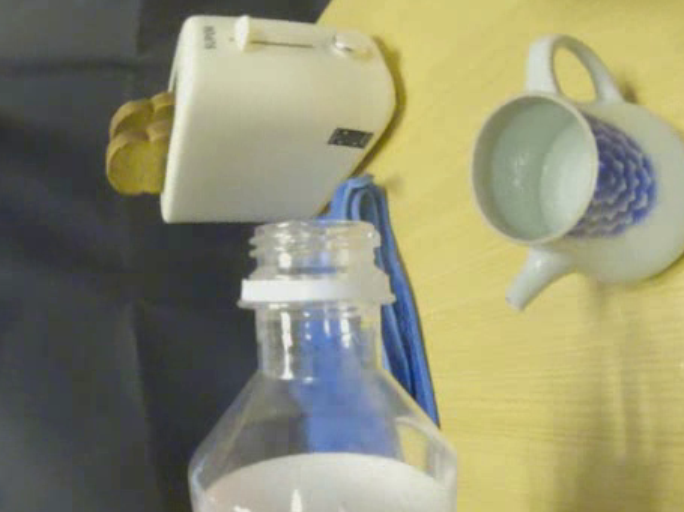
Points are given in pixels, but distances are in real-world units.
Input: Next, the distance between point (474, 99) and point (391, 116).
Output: 8.8 cm
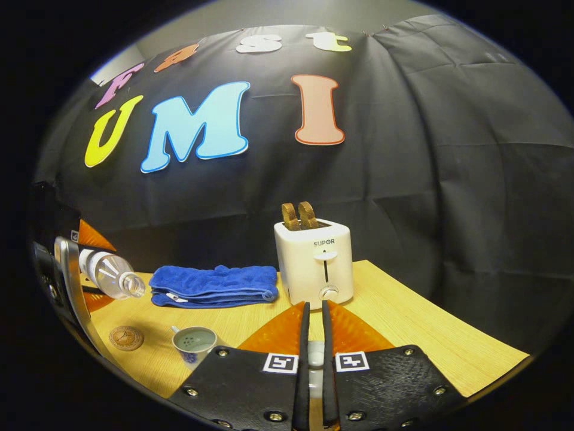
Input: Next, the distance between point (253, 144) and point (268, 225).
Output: 26.0 cm
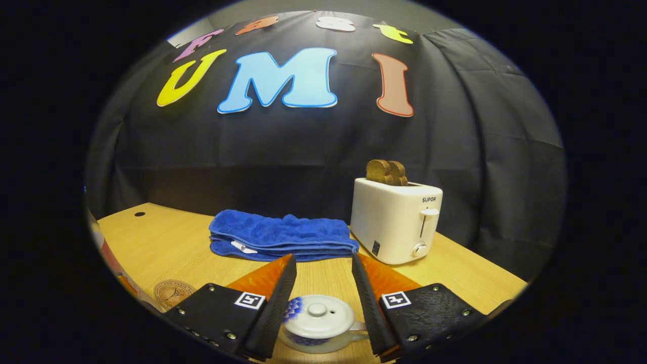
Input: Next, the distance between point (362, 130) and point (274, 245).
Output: 40.5 cm
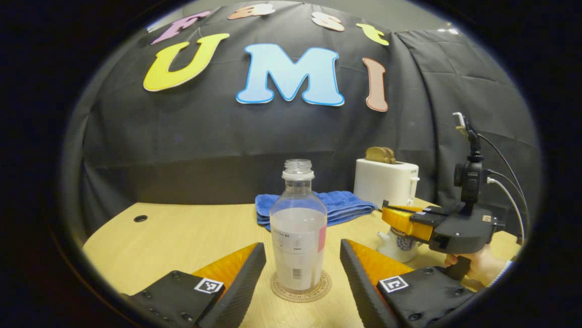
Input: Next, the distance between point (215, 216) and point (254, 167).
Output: 21.3 cm
